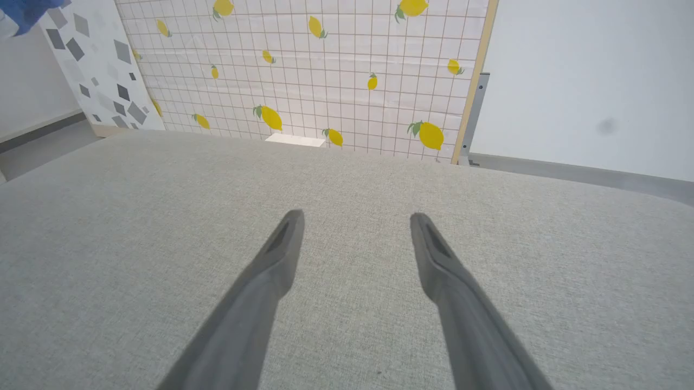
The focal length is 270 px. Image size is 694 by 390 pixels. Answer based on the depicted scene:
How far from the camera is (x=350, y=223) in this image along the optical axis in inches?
11.20

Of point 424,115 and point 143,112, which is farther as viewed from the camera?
point 143,112

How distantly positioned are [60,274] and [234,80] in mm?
886

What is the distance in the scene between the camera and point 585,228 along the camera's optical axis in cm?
28.2

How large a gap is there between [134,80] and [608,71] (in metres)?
1.726

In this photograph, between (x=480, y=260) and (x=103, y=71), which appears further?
(x=103, y=71)

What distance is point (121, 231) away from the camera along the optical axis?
278mm

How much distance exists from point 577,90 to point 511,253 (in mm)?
915

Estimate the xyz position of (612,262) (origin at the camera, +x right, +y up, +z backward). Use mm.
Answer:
(248, -64, -243)

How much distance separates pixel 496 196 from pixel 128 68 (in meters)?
1.409

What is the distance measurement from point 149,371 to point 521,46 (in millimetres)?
1100

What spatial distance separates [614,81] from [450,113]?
0.523 meters

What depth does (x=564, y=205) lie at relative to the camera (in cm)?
31.8

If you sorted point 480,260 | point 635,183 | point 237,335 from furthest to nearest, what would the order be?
point 635,183 → point 480,260 → point 237,335

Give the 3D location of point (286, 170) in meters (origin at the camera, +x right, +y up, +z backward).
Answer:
(-0.086, 0.033, -0.378)

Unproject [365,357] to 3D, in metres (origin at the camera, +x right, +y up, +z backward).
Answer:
(0.012, -0.111, -0.181)

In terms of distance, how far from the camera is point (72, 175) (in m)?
0.386

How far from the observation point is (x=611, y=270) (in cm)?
23.6

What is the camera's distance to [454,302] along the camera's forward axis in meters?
0.071

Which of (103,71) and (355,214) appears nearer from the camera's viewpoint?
(355,214)

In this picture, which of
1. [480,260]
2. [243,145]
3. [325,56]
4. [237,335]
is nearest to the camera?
[237,335]

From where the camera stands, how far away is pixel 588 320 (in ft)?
0.646

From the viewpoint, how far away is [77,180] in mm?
370
